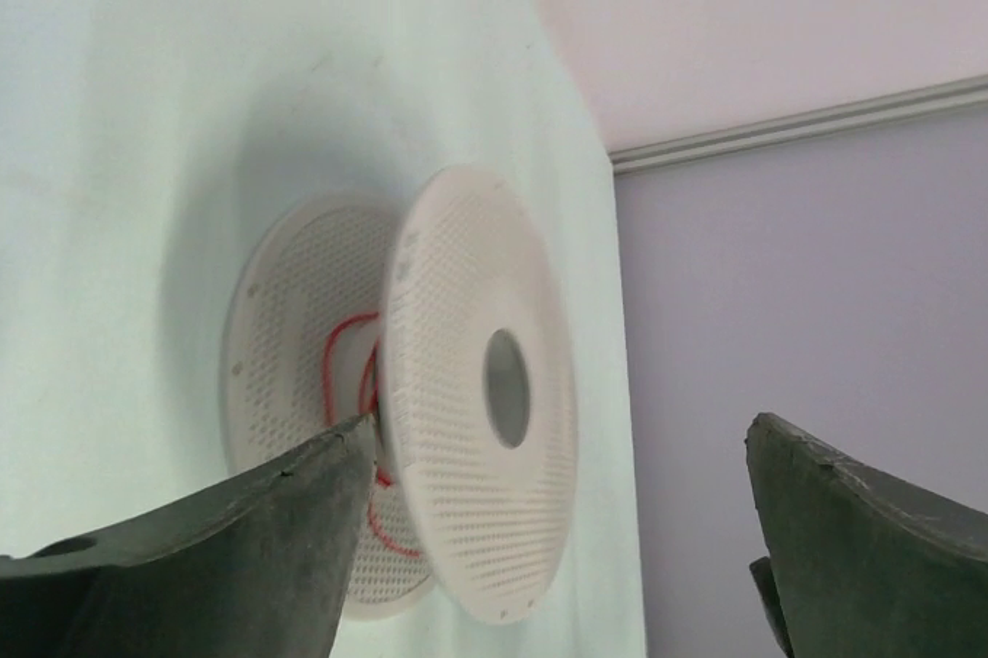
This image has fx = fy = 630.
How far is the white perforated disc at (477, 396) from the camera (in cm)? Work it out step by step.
Physical size ≈ 18.2 cm
Opposite edges: (471, 167), (484, 621)
Size in pixels = sqrt((484 - 471)^2 + (621 - 167)^2) = 454 px
Distance from the camera = focal length * physical size / size in pixels = 630 * 18.2 / 454 = 25.3 cm
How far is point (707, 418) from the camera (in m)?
0.866
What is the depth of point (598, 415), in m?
0.683
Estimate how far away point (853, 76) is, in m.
0.797
